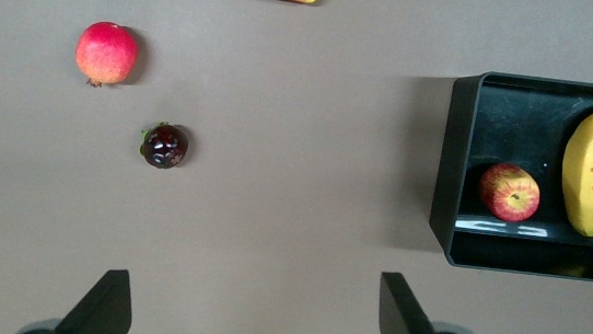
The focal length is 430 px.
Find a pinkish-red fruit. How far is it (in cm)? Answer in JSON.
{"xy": [106, 49], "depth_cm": 52.4}
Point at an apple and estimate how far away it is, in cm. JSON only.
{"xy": [510, 192], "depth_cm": 54.3}
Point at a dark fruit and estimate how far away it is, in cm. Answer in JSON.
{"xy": [164, 146], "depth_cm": 56.4}
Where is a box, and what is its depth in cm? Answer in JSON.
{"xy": [514, 118], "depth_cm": 59.3}
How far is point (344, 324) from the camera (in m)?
0.652
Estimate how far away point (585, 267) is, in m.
0.560
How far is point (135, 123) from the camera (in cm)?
60.8
